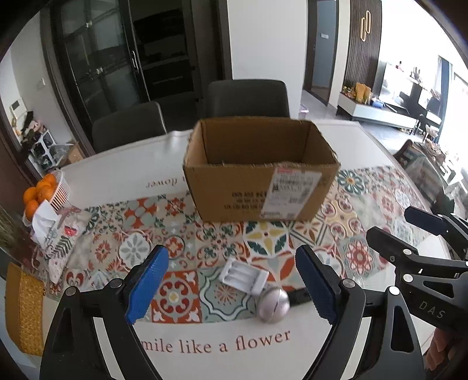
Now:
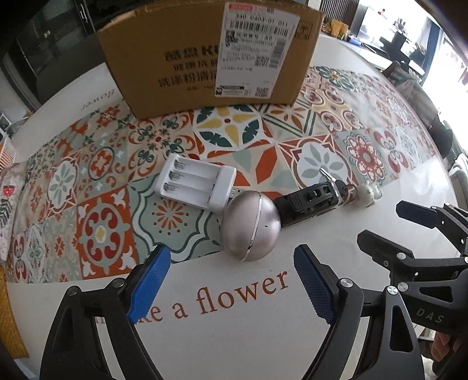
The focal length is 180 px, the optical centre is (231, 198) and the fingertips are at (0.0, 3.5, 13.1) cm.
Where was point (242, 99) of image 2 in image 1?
[277, 219]
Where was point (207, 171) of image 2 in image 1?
[251, 271]
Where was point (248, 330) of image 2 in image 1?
[262, 361]
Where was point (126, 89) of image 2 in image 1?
[200, 203]
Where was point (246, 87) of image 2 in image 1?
[280, 213]
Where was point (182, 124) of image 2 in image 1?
[235, 232]
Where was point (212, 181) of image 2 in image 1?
[253, 278]
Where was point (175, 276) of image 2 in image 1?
[224, 328]
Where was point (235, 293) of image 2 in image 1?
[258, 340]
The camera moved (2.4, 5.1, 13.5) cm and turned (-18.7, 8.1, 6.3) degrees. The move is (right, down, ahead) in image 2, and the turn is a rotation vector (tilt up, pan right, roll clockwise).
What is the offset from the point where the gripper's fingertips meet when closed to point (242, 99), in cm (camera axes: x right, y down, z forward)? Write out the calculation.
Match in image 1: (277, 219)
Lens distortion: too large to triangulate
Depth by eye ≈ 21.7 cm
Right of the camera ≈ 1.5 cm
Down from the camera ≈ -13.4 cm
Offset = (right, down, depth) − fingertips = (1.5, -13.4, 21.7) − (0.0, 3.5, 13.1) = (1.5, -16.9, 8.6) cm
Would the fingertips close on that exact spot? no
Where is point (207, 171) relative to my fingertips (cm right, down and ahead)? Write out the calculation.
Match in image 1: (251, 271)
Lens distortion: too large to triangulate
Depth by eye ≈ 18.5 cm
Right of the camera = (x − centre x) × depth / focal length = (207 − 231) × 18.5 / 180 = -2.5 cm
Down from the camera = (y − centre y) × depth / focal length = (171 − 198) × 18.5 / 180 = -2.8 cm
Offset = (right, down, depth) − fingertips = (-2.5, -2.8, 18.5) − (0.0, 3.5, 13.1) = (-2.5, -6.3, 5.4) cm
Would the fingertips close on that exact spot? no
